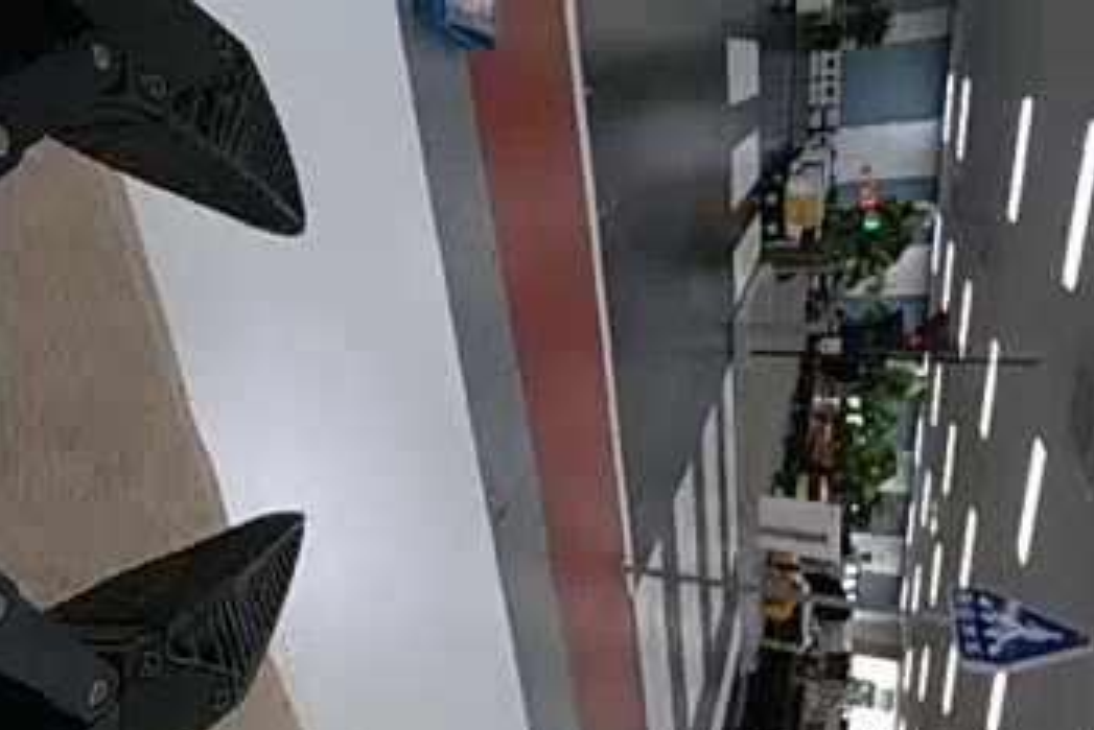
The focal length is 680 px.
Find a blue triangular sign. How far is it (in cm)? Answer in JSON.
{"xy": [1014, 640], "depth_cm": 276.0}
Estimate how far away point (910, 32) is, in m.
12.815
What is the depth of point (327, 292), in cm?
37.4
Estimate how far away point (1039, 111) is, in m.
6.423
